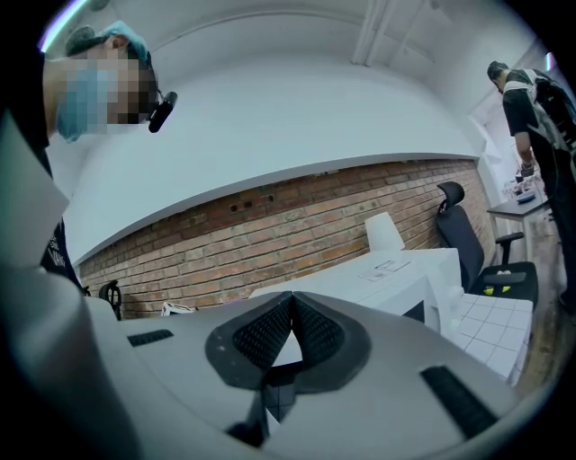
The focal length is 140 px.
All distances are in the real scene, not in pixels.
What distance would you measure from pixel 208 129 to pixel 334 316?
36.01 inches

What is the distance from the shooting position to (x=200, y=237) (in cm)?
62.2

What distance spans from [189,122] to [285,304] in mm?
1065

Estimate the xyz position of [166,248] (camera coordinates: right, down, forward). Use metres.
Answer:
(-0.695, 0.125, 0.602)

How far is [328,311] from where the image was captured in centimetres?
7.3

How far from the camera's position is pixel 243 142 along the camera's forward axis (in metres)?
0.571

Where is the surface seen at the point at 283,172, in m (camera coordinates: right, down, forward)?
(-0.035, -0.236, 0.568)

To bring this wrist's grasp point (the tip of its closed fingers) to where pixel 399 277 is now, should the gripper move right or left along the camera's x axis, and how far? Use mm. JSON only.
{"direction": "right", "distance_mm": 179}

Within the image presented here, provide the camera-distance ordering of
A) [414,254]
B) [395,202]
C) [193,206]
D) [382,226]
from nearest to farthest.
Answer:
[414,254] < [382,226] < [193,206] < [395,202]

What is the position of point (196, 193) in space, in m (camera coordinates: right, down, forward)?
(-0.412, -0.142, 0.517)

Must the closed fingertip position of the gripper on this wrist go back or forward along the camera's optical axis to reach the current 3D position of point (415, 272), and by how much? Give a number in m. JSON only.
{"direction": "forward", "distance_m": 0.056}

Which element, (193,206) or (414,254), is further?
(193,206)

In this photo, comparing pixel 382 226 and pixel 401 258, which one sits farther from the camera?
pixel 382 226

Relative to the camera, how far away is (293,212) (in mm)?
662

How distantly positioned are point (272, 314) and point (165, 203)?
0.744 m

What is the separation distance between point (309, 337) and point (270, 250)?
0.556 m

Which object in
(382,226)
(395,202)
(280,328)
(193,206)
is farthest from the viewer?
(395,202)

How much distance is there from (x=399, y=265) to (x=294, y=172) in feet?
1.742

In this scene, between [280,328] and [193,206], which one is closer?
[280,328]

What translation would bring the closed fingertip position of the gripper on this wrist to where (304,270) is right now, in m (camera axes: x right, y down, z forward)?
(0.070, 0.155, 0.505)

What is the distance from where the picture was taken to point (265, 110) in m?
0.618

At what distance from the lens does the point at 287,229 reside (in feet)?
2.117

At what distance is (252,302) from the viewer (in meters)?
0.086

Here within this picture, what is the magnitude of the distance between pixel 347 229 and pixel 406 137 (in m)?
0.776

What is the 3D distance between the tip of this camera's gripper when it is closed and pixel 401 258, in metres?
0.284

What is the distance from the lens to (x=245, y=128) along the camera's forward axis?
1.933 feet

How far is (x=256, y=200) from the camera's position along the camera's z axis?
0.666m
